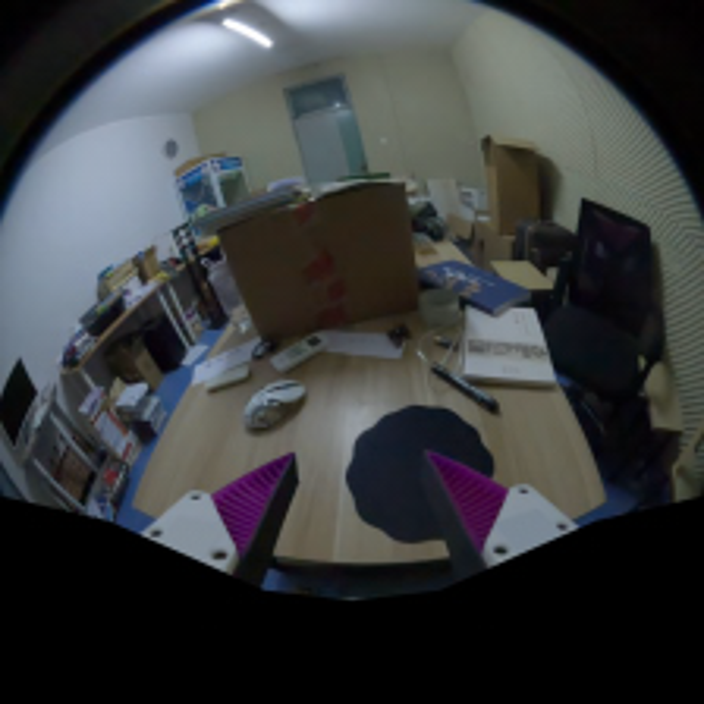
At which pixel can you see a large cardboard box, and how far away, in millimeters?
(322, 259), 567 millimeters

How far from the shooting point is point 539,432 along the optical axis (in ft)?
1.07

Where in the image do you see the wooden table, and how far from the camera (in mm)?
(315, 441), 415 mm

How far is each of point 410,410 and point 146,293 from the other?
2.36 m

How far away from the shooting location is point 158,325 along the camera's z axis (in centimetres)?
191.6

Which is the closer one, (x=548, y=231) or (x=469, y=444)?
(x=469, y=444)

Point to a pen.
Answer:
(466, 391)

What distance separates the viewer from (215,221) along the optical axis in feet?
1.66

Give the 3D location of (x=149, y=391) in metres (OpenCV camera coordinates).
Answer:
(-1.711, 0.336, 1.823)

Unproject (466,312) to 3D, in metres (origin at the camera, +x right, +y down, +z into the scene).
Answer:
(0.259, -0.088, 0.583)

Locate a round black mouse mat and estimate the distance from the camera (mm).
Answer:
(400,473), 341 mm

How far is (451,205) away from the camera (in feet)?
9.40

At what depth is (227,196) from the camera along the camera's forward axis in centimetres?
312.7

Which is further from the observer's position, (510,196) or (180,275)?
(180,275)

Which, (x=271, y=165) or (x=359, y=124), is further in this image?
(x=271, y=165)

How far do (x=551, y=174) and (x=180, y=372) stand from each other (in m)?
3.50

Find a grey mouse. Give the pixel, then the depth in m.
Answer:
(278,400), 0.462 m

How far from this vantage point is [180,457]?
0.43 metres

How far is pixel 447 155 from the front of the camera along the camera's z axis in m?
2.70

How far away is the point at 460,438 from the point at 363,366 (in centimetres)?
24.4

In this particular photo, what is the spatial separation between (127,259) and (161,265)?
45.8 cm

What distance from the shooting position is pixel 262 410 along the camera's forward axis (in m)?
0.45

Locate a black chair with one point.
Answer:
[605,290]
